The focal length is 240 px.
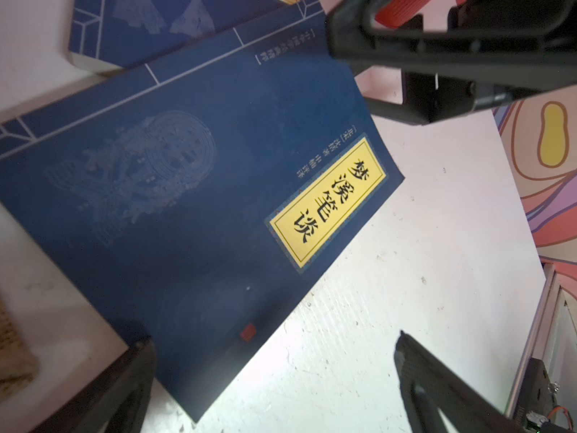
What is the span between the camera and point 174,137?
10.6 cm

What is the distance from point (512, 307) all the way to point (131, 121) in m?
0.452

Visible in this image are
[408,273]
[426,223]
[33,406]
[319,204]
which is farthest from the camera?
[426,223]

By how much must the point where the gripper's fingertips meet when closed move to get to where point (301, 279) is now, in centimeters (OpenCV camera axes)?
(1.3, -1.6, 4.1)

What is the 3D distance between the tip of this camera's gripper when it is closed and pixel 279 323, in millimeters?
32

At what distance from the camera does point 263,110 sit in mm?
131

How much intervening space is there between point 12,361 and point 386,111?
240 mm

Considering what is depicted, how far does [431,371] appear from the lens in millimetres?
77

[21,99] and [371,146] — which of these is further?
[371,146]

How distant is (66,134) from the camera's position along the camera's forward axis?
85 millimetres

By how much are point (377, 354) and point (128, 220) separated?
0.596ft

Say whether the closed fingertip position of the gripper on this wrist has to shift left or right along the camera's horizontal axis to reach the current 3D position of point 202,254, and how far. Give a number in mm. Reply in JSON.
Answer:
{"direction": "left", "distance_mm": 33}

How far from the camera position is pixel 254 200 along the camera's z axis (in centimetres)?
12.4

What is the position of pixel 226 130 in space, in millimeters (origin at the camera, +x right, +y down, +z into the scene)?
(-32, -41, 119)

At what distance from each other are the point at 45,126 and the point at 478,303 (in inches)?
14.86

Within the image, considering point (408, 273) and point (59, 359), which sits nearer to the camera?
point (59, 359)

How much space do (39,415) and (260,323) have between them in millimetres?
86

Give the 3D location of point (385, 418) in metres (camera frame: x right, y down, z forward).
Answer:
(0.068, 0.134, 0.179)

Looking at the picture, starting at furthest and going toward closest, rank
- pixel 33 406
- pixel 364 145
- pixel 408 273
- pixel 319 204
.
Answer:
pixel 408 273, pixel 364 145, pixel 319 204, pixel 33 406

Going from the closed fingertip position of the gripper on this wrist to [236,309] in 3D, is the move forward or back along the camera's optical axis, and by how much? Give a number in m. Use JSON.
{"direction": "forward", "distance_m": 0.020}

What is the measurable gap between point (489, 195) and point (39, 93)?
44.8 centimetres

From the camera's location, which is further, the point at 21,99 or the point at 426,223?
the point at 426,223

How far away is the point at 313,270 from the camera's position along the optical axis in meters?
0.141

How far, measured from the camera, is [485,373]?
0.271m

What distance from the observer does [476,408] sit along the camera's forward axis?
0.065 m

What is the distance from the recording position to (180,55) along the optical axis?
11.0 centimetres

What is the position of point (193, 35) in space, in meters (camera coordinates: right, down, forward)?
(-0.050, -0.088, 0.121)
